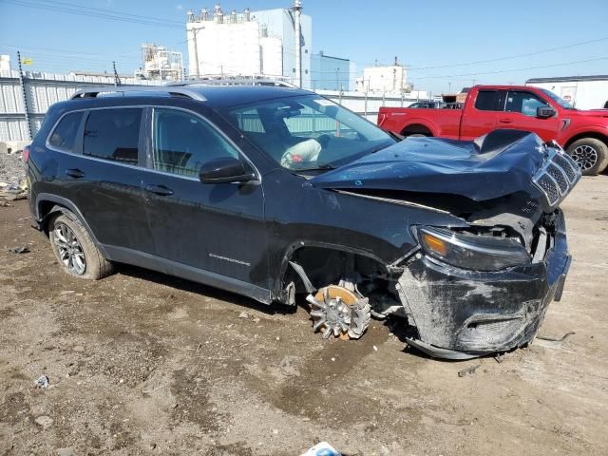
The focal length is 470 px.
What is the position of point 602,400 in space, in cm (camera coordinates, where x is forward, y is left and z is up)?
(274, -174, -100)

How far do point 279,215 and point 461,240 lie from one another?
120 cm

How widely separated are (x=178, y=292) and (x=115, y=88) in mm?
2110

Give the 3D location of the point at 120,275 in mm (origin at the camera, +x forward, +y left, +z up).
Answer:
(5117, 2003, -523)

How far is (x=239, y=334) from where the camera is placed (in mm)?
3711

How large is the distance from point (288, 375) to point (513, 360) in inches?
59.8

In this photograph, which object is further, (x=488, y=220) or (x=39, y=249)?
(x=39, y=249)

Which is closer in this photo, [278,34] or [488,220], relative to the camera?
[488,220]

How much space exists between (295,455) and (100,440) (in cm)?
111

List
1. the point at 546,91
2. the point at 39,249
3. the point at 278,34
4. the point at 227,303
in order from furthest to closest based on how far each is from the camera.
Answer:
the point at 278,34
the point at 546,91
the point at 39,249
the point at 227,303

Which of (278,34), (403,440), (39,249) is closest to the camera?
(403,440)

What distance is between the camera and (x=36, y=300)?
4.57m

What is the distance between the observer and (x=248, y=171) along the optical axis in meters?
3.32

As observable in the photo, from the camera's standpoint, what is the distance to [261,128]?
11.9 feet

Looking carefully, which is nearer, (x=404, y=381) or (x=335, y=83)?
(x=404, y=381)

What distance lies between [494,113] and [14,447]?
34.6 ft

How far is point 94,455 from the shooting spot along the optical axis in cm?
251

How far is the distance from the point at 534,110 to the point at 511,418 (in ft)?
30.5

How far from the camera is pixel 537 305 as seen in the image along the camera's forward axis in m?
2.78

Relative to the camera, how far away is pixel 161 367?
3.32 metres

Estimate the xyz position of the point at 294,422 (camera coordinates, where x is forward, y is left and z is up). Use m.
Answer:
(2.69, 0.06, -1.11)

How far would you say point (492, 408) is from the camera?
2.71 metres

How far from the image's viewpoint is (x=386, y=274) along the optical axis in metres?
3.20
